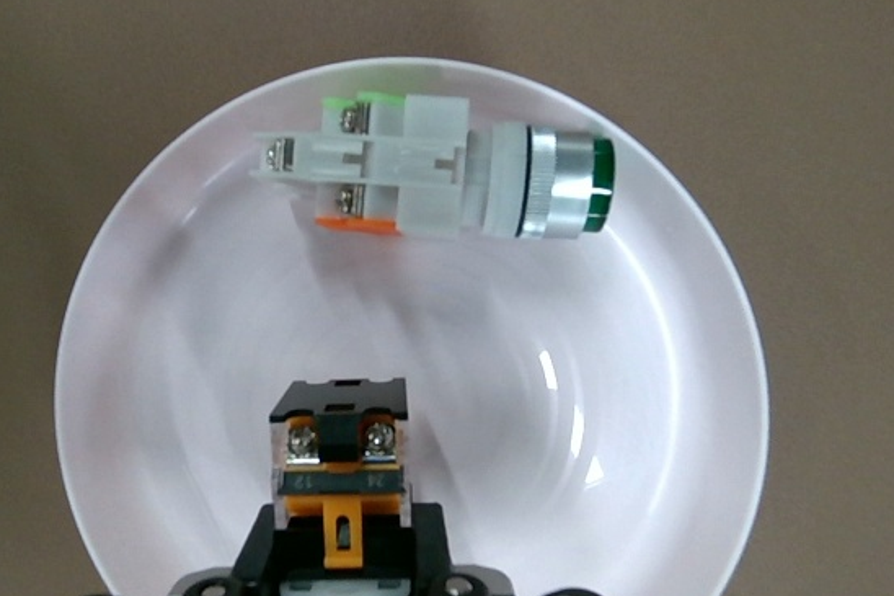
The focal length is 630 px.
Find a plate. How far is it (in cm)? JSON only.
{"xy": [586, 374], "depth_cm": 17.1}
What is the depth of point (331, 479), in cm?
13.2
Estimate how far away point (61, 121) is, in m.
0.182
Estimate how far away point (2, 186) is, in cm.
18.6
